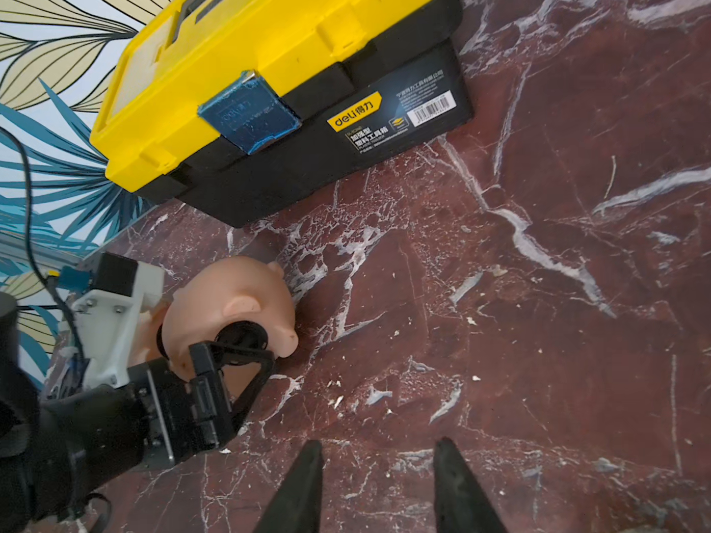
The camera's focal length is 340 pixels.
I'm checking: the point at <134, 323> further than 40 cm from the camera? True or false?
False.

i need the depth for the pink piggy bank
The depth is 30.3 cm.

Where in the image can you see a black plug?
<241, 336>

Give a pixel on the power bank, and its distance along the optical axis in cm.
The camera can't see the power bank from here.

What is the distance between the point at <275, 102> and the toolbox near <286, 80>, measured point to point?
Roughly 2.2 cm.

